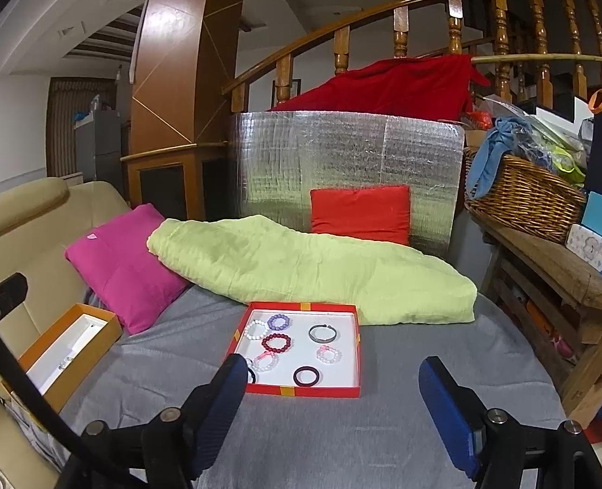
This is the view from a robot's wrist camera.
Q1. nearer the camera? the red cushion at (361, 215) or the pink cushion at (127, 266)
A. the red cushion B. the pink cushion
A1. B. the pink cushion

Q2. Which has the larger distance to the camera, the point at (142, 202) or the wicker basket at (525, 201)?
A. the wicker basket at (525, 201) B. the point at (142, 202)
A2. B. the point at (142, 202)

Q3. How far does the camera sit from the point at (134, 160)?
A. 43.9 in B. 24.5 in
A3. A. 43.9 in

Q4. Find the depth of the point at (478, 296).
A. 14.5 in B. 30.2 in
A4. B. 30.2 in

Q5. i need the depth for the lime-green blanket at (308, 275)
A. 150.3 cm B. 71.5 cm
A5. B. 71.5 cm

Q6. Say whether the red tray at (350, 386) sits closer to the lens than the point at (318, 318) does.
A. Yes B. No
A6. A. Yes

